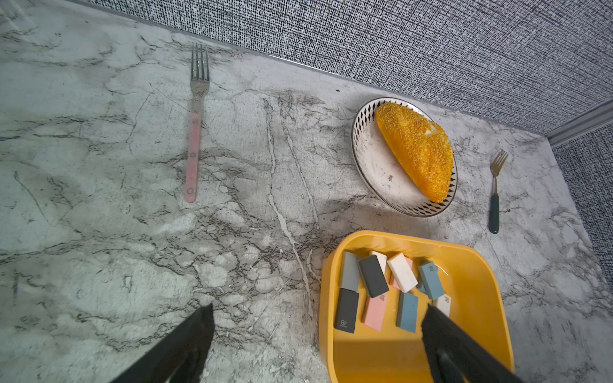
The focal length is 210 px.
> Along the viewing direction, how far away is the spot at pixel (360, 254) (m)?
0.299
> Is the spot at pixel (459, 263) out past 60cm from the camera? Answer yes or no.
no
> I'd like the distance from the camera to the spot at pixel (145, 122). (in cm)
26.6
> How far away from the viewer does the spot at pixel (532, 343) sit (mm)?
353
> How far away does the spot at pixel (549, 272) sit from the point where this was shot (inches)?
16.5
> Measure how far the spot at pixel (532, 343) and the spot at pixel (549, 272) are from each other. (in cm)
14.9
